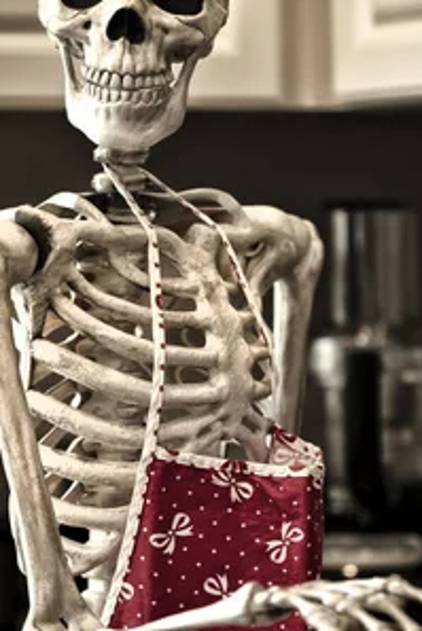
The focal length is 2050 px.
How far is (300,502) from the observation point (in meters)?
1.52

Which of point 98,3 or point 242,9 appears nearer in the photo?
point 98,3

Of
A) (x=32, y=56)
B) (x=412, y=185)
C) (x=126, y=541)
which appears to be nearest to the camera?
(x=126, y=541)

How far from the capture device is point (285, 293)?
5.58 ft

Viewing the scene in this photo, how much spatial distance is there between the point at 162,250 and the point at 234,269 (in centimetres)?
6

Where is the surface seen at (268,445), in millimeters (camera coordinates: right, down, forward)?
(45, 103, 1613)

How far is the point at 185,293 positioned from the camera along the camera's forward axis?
157cm

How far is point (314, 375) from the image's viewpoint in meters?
2.58

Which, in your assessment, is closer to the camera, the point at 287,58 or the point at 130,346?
the point at 130,346

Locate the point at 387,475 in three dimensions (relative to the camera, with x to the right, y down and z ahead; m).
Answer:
(0.22, 0.20, 2.54)

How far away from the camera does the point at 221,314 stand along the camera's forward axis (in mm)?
1574

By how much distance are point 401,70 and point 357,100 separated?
8 centimetres

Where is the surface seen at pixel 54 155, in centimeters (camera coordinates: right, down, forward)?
(-20, -20, 262)

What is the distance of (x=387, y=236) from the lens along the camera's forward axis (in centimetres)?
255

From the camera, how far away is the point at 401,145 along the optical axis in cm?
283

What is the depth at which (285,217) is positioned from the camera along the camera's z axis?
167 cm

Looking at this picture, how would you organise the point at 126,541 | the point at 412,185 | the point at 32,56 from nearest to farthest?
the point at 126,541
the point at 32,56
the point at 412,185

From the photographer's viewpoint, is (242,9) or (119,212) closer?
(119,212)

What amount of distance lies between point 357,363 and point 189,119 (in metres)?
0.41

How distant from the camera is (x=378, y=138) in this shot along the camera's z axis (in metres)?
2.81

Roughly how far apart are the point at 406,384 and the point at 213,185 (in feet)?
1.22

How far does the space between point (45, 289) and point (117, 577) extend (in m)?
0.22

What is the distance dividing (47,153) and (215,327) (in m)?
1.09
